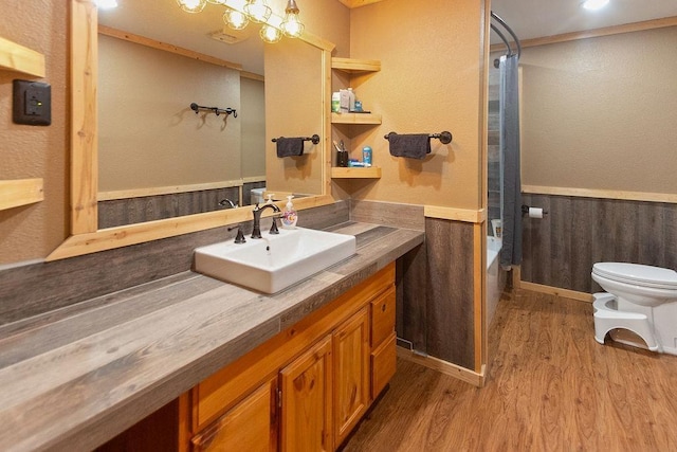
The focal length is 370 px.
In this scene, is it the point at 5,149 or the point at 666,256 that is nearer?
the point at 5,149

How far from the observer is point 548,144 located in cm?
327

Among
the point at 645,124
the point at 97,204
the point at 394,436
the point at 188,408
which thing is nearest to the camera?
the point at 188,408

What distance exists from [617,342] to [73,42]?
3.36 meters

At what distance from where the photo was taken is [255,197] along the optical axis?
72.4 inches

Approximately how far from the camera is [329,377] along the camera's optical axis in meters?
1.42

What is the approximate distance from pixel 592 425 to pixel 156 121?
2396mm

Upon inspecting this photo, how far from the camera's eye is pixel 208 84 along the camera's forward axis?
5.28 ft

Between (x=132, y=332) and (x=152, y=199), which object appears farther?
(x=152, y=199)

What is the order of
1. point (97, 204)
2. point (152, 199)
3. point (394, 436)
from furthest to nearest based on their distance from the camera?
1. point (394, 436)
2. point (152, 199)
3. point (97, 204)

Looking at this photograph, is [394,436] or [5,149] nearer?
[5,149]

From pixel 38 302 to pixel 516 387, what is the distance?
7.34ft

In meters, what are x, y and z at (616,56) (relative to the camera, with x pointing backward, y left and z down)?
(-2.93, -2.21, -1.35)

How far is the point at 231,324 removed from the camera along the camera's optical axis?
0.98 meters

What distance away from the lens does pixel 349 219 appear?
2.45 metres

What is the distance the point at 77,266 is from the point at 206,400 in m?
0.58

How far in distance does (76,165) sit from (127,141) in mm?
243

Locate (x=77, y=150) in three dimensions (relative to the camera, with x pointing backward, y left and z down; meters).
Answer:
(-1.11, 0.78, -0.23)

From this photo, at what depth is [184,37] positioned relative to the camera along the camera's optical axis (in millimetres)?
1505

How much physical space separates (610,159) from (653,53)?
2.67 feet

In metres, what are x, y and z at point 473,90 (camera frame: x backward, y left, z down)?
(-1.96, -0.72, -0.72)

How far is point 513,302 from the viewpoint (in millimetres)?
3291

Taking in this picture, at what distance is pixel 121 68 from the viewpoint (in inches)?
50.4
